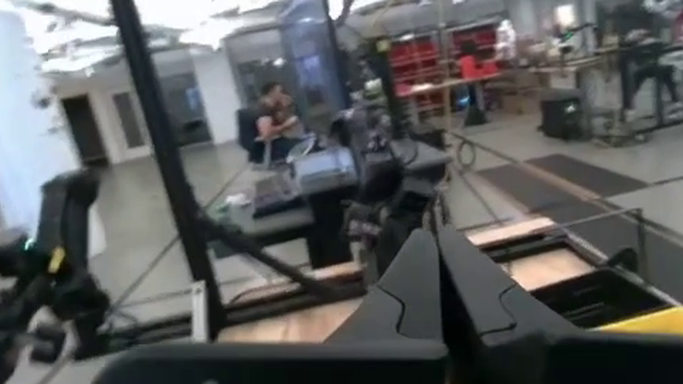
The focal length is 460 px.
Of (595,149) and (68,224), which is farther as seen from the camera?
(595,149)

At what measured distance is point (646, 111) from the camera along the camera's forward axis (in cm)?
490.3

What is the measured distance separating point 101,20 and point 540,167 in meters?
4.821

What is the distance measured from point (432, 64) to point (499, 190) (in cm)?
187.8

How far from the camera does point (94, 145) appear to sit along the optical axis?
5.145m

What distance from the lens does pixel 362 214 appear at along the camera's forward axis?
684 millimetres

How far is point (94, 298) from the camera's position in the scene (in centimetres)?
95.1

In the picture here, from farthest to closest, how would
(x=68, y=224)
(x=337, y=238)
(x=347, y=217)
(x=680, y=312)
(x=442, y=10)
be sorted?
(x=442, y=10), (x=337, y=238), (x=68, y=224), (x=347, y=217), (x=680, y=312)

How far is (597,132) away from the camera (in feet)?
16.876

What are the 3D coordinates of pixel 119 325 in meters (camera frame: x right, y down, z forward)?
(-0.459, 0.277, 1.007)

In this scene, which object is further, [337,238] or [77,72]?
[77,72]

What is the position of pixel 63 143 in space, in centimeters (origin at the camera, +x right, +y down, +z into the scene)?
(-263.8, -46.5, 456.7)

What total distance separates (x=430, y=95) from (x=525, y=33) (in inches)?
52.19

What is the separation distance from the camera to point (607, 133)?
16.470ft

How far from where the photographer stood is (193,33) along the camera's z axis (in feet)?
15.094

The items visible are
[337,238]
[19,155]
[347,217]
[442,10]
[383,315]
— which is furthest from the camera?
[442,10]

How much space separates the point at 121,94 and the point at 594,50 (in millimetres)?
5352

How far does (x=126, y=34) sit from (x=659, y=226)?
318.2cm

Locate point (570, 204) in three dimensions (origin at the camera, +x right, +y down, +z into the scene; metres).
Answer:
(1.832, 0.104, 3.498)

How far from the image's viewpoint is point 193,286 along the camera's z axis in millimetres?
921

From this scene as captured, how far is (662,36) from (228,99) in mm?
4837

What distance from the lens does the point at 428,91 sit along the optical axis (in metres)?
5.388

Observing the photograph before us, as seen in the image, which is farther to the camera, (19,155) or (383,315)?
(19,155)
